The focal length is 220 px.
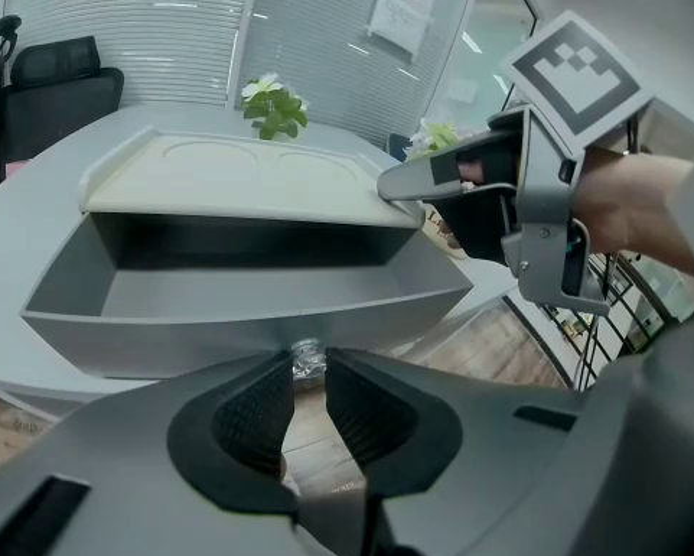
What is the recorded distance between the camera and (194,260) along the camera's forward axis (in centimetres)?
13.7

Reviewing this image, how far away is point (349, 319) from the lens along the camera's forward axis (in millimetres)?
114

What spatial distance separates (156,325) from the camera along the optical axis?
0.071 metres

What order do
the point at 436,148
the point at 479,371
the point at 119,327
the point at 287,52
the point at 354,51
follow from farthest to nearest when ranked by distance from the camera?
the point at 479,371, the point at 354,51, the point at 287,52, the point at 436,148, the point at 119,327

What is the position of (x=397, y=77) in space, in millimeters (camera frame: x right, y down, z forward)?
(310, -1016, 855)

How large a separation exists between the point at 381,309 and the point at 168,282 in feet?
0.458

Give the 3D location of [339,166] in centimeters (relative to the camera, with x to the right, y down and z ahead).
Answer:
(-0.5, -11.8, 21.3)

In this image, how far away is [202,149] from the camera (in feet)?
0.472

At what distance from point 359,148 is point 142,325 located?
0.788 meters

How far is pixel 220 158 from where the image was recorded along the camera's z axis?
143mm

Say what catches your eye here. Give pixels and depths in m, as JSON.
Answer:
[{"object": "box lid", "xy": [253, 176], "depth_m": 0.139}, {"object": "small silvery knob", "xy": [306, 355], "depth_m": 0.108}]

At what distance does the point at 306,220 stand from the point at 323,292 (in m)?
0.056

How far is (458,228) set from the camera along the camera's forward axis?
0.593 feet

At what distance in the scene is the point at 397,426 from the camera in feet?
0.217

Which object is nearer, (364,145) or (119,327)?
(119,327)

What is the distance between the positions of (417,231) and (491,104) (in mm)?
2068

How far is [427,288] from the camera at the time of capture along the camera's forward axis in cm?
17.3

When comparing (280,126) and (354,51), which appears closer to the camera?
(280,126)
